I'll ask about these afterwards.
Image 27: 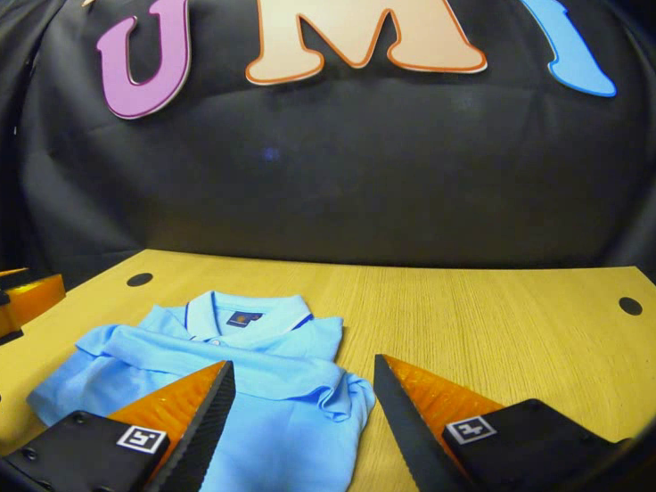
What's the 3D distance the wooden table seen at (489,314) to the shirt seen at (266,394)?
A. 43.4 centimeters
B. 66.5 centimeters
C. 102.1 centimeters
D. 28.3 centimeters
D

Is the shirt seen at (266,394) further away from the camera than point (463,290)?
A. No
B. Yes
A

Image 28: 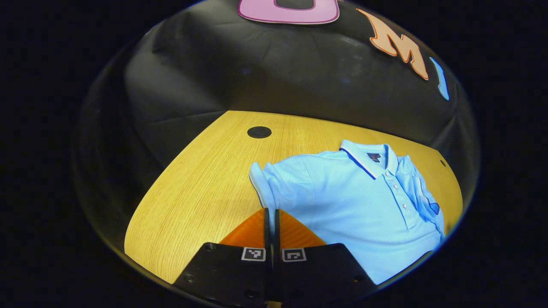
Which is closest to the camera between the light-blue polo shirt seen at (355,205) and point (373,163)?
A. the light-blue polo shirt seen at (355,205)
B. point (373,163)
A

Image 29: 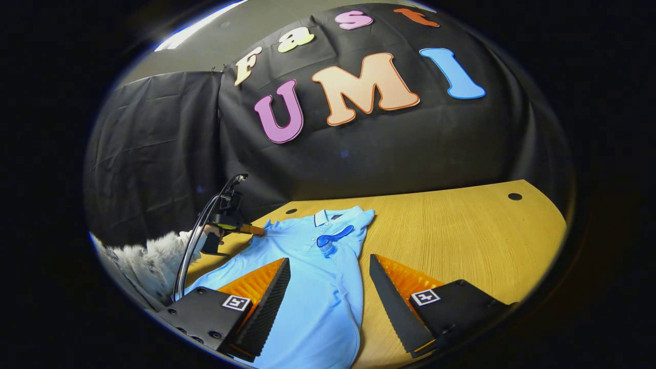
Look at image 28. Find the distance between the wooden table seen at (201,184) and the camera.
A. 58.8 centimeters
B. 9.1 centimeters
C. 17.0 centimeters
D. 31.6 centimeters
C

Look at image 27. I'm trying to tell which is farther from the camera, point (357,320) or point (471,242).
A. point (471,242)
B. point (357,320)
A

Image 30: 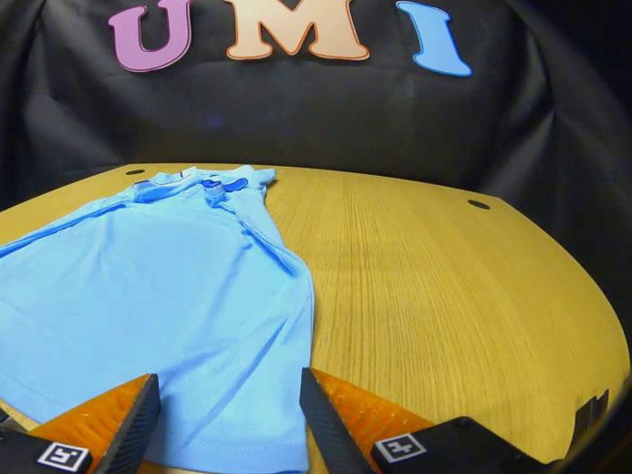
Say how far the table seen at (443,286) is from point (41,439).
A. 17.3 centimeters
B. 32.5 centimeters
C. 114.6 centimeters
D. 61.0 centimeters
B

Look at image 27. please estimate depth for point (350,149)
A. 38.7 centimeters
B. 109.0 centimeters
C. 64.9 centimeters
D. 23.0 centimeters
A

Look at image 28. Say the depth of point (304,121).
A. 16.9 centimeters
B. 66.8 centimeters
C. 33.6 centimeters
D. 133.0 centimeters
C

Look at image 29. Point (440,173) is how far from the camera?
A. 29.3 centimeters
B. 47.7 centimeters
B

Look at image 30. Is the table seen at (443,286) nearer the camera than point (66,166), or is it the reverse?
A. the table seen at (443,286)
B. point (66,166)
A

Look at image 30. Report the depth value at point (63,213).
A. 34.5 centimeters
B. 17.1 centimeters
A

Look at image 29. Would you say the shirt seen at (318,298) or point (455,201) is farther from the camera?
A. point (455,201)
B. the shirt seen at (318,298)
A

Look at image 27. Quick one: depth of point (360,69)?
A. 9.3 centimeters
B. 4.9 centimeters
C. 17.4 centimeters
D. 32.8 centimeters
D

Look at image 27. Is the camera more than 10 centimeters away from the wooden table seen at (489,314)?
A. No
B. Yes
B

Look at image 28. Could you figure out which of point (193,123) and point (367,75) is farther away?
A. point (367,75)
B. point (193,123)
B

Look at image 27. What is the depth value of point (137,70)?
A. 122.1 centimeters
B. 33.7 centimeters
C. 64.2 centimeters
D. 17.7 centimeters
B

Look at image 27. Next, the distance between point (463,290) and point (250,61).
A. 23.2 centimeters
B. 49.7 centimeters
B

